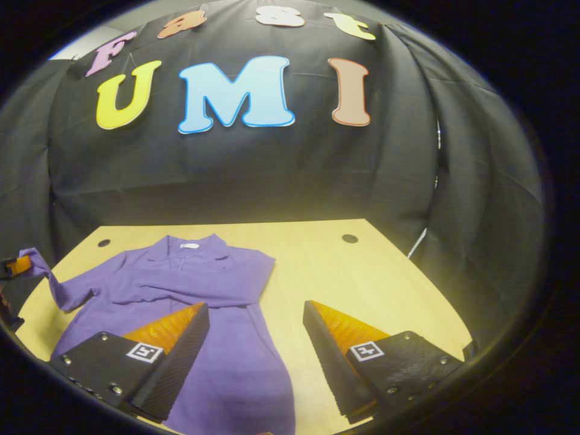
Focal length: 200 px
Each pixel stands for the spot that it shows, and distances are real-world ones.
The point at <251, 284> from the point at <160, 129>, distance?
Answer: 579 millimetres
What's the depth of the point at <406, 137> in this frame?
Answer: 559 millimetres
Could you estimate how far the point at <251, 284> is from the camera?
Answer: 354 millimetres
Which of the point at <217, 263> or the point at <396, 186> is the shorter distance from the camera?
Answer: the point at <217, 263>
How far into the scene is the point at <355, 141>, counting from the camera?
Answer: 585 millimetres
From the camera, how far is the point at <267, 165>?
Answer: 568 millimetres
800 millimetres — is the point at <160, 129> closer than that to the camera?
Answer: yes
